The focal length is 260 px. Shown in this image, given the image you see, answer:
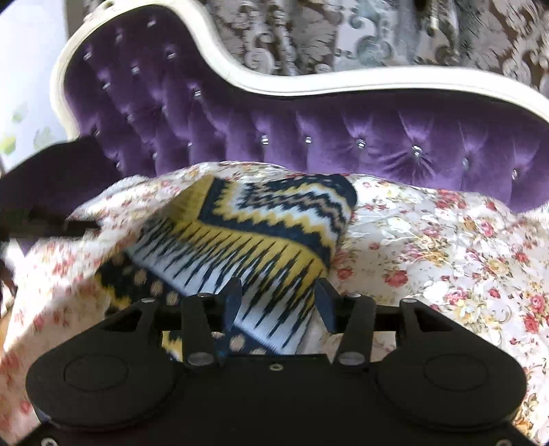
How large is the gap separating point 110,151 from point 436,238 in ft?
2.253

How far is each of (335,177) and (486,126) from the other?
261mm

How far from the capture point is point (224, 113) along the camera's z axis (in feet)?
1.571

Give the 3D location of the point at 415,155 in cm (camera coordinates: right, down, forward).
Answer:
(21.4, -10.8, 34.9)

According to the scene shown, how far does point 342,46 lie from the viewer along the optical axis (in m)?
0.344

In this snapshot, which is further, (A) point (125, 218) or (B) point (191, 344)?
(A) point (125, 218)

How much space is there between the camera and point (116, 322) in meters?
0.070

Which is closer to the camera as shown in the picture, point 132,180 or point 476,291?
point 476,291

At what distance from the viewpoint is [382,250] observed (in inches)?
10.19

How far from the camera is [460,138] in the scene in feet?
0.984

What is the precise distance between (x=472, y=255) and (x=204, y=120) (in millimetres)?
525

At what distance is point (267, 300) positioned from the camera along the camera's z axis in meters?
0.178

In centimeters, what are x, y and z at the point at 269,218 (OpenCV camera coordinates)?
(-0.8, -0.7, 24.3)

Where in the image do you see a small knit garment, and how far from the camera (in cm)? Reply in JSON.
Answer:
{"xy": [261, 226], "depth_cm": 23.5}

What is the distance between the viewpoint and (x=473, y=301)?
18.5 centimetres

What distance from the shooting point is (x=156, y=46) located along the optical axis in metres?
0.424

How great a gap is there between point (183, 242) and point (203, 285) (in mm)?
58

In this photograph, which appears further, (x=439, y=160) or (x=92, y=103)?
(x=92, y=103)

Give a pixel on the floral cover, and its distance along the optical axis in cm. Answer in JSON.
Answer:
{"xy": [446, 240], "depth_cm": 25.4}
